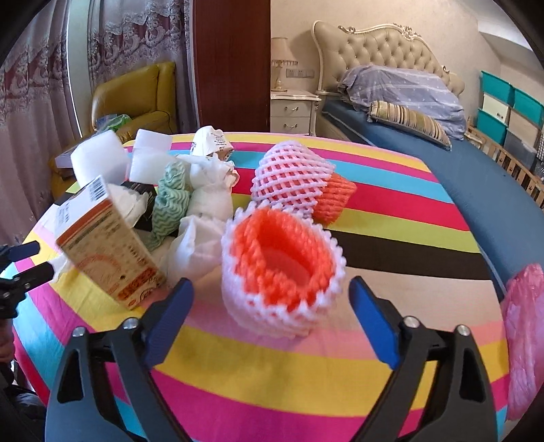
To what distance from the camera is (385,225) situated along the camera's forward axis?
22.0 centimetres

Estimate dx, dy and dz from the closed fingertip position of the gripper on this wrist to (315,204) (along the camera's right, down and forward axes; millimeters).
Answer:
(39, -54, 59)

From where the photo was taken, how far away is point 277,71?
1430 millimetres

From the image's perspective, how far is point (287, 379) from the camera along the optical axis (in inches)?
4.43

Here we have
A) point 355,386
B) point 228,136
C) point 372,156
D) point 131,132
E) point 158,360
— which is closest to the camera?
point 158,360

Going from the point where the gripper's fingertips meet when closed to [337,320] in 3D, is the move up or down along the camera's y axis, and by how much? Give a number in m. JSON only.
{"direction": "down", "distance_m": 0.038}

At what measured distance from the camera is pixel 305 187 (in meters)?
0.185

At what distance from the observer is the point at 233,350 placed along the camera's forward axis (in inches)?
5.04

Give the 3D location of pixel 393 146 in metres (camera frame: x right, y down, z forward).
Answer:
(0.593, -0.376, 0.848)

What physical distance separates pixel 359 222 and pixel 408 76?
175.8cm

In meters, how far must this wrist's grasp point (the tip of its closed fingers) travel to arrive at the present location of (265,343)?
0.050

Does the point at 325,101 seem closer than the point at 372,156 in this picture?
No

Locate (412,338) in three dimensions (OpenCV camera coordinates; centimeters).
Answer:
(5.3, 4.3, 5.7)

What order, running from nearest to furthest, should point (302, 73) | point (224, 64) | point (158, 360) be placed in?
point (158, 360) < point (224, 64) < point (302, 73)

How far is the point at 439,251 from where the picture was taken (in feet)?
0.612

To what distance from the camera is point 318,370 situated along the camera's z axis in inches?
4.57

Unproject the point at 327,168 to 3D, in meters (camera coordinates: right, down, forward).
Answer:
(0.054, -0.052, 0.191)

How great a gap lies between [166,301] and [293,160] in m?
0.158

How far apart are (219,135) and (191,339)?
291mm

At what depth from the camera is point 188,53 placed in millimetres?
1151

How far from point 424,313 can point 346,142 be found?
367 millimetres

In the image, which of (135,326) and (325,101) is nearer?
(135,326)

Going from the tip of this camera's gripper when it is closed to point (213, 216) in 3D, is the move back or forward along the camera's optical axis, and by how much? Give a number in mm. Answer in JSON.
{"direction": "forward", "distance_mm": 47}

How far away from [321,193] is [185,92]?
177.4cm

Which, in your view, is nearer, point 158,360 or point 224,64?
point 158,360

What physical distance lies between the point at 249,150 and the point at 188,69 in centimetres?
155.1

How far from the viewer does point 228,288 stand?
104 mm
